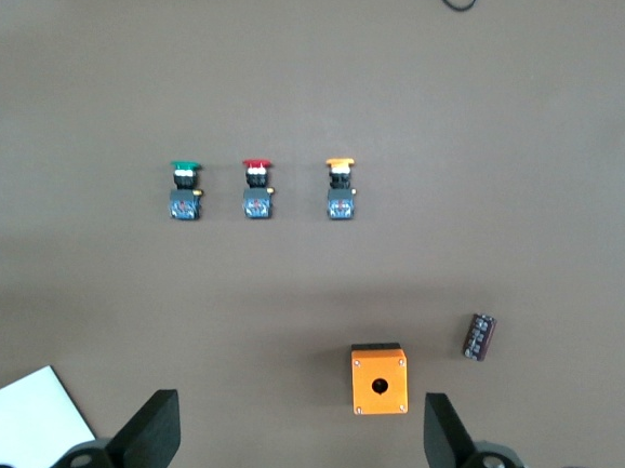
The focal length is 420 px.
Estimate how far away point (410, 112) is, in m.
0.58
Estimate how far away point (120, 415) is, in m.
0.64
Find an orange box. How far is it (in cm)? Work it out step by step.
Position in the image: (377, 363)
Endpoints: (378, 343), (380, 413)
Span in the image = √((380 - 378)² + (413 - 343)²) = 70 px
Real span ≈ 9.3 cm
Depth = focal length · real span / span in the image = 420 · 9.3 / 70 = 55.8 cm
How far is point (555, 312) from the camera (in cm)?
60.4
